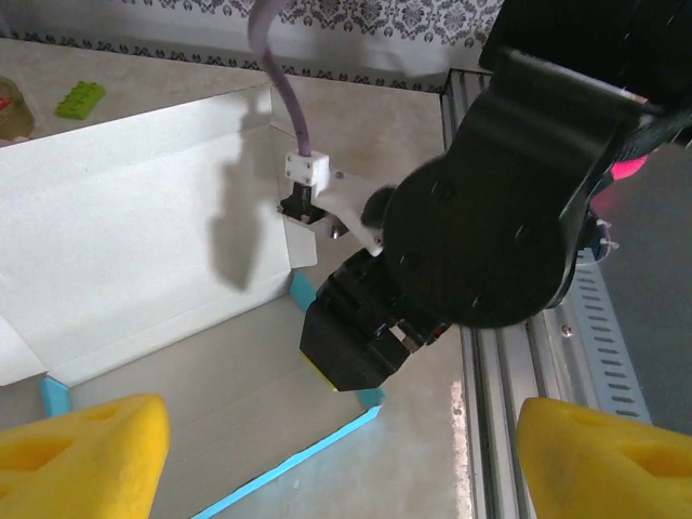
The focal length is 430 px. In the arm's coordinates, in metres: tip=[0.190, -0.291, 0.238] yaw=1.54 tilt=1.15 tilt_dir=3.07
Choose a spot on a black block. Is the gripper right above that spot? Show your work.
Black block: at (357, 346)
Spot straight below the gripper: below the image
Error right in the image ~ 0.018 m
Error up in the image ~ 0.079 m
Image right, in the arm's axes = (cos(yaw), sin(yaw)) = (cos(1.54), sin(1.54)) = (0.031, 1.000)
Image up, in the arm's axes = (-sin(yaw), cos(yaw)) = (-1.000, 0.031)
Move = error right * image right + error up * image up = 0.018 * (0.031, 1.000) + 0.079 * (-1.000, 0.031) = (-0.078, 0.020) m
Goal = tip + move = (0.190, -0.291) + (-0.078, 0.020) = (0.112, -0.271) m
Distance to move = sqrt((-0.078)**2 + 0.020**2) = 0.081 m
Lined up (within 0.02 m)? 0.081 >= 0.02, so no
